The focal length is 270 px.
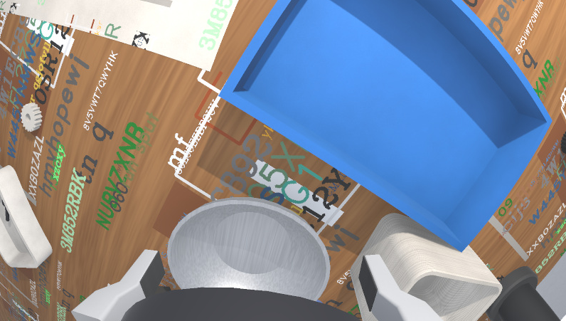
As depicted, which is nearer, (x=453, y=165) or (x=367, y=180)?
(x=367, y=180)

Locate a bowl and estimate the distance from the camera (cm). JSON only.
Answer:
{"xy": [248, 249], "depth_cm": 22.8}

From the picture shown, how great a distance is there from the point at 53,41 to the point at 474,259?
41.8cm

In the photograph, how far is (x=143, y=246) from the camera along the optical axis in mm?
236

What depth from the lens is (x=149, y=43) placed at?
0.176m

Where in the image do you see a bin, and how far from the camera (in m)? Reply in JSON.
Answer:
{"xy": [422, 259], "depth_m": 0.158}

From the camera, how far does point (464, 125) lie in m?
0.189

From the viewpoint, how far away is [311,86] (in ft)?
0.604

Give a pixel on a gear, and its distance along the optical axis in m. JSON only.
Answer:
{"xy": [31, 117], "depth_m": 0.184}

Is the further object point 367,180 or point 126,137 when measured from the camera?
point 126,137

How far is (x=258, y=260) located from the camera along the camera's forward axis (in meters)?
0.232

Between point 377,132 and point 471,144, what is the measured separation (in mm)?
90

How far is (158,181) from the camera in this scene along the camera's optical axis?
21.3 centimetres

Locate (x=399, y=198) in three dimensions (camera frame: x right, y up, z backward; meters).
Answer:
(0.079, -0.025, -0.174)

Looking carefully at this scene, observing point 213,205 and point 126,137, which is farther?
point 126,137

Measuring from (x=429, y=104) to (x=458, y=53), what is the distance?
0.049m

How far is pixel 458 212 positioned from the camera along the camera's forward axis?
0.207m

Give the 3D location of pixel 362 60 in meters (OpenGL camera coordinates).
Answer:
(0.055, 0.069, -0.177)

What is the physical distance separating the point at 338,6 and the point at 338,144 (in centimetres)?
10.0

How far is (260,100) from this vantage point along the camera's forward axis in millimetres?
182

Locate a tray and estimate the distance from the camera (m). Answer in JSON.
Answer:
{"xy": [397, 100], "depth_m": 0.185}
